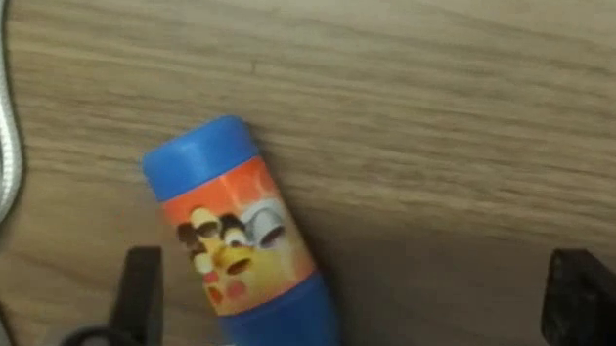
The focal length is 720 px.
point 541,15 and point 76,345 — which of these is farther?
point 541,15

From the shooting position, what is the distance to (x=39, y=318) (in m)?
0.239

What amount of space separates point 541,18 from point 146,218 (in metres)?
0.132

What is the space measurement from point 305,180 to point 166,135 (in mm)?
46

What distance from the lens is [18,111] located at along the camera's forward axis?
8.96 inches

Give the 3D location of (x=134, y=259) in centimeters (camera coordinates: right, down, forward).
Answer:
(-3.6, 1.8, 14.4)

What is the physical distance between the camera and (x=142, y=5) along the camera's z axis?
218 mm

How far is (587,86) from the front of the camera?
0.209m

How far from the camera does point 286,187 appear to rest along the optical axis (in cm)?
22.3

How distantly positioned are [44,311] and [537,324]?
159 mm

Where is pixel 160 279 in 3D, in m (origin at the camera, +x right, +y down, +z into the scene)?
(-0.030, 0.021, 0.141)

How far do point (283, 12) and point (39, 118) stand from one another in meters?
0.087

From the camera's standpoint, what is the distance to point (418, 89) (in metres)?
0.214

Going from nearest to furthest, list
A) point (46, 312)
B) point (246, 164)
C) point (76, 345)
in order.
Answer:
point (76, 345) → point (246, 164) → point (46, 312)

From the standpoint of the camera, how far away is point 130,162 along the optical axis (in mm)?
226

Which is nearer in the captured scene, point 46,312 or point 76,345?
point 76,345

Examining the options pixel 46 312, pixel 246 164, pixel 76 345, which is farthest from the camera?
pixel 46 312

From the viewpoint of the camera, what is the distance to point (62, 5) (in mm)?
220

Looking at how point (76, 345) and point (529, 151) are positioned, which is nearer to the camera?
point (76, 345)

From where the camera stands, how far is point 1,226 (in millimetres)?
235

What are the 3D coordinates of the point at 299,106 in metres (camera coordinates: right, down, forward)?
(-0.003, -0.020, 0.218)

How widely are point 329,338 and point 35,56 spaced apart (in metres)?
0.129

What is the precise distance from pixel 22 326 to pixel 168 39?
11.3 cm
